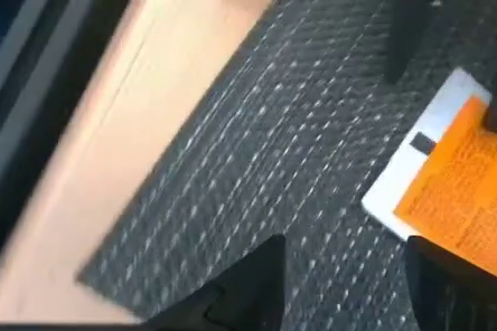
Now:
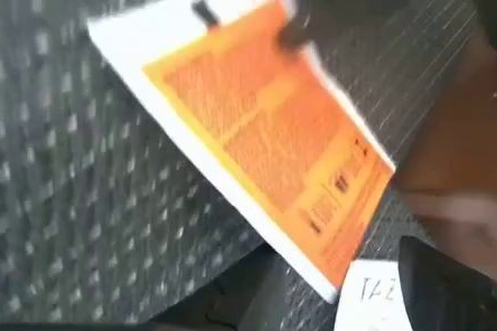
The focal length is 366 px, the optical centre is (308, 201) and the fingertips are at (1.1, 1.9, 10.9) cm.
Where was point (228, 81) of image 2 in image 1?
[450, 193]
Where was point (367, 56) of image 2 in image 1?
out of view
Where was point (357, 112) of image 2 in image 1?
out of view
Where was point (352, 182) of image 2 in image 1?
out of view
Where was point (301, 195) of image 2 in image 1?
out of view
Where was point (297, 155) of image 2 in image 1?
out of view
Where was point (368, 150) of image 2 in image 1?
out of view
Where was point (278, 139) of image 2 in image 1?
out of view
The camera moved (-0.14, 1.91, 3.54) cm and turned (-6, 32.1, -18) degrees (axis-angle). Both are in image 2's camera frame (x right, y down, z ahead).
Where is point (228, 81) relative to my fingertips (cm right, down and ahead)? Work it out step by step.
In image 1: (450, 193)
Lens distortion: small
With the camera's turn undone = (450, 193) rotated by (6, -32.1, 18) degrees = (243, 166)
Parallax in y = 166 - 81 = 85 px
Pixels from centre = 166 - 201 = -35 px
Depth = (focal length * move down - pixels from centre * move ahead) / parallax = (366 * 1.91 - (-35) * 3.54) / 85 = (699.06 - (-123.9)) / 85 = 822.96 / 85 = 9.7 cm
Right of the camera = (x - centre x) * depth / focal length = (228 - 308) * 9.7 / 366 = -2.1 cm
Down from the camera = (y - centre y) * depth / focal length = (81 - 201) * 9.7 / 366 = -3.2 cm
Offset = (right, down, depth) - fingertips = (-2.1, -3.2, 9.7) - (1.1, 1.9, 10.9) = (-3.2, -5.1, -1.2) cm
Would the fingertips close on that exact spot? no
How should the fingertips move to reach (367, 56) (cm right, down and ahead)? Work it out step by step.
In image 1: out of view, so can't triangulate
Depth by eye: about 14.0 cm
Right of the camera = (x - centre x) * depth / focal length = (367 - 308) * 14.0 / 366 = 2.3 cm
Down from the camera = (y - centre y) * depth / focal length = (56 - 201) * 14.0 / 366 = -5.5 cm
Offset = (right, down, depth) - fingertips = (2.3, -5.5, 14.0) - (1.1, 1.9, 10.9) = (1.2, -7.4, 3.1) cm
Would the fingertips close on that exact spot? no
